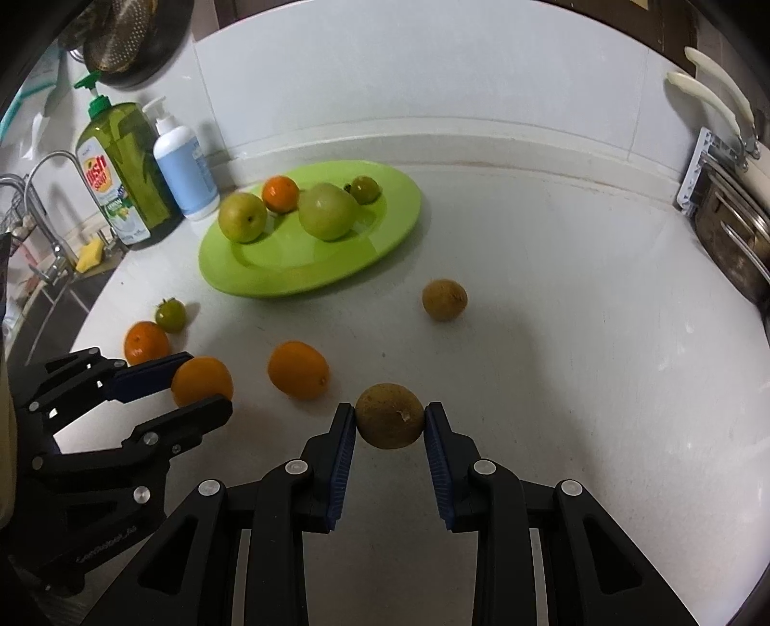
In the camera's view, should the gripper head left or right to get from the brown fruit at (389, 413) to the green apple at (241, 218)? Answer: left
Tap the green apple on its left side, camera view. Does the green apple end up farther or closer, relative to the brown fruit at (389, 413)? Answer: closer
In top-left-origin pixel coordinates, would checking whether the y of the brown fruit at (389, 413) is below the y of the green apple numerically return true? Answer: no
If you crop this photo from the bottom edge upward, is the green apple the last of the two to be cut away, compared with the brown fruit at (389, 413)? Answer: yes
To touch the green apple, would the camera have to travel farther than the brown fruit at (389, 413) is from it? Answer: yes
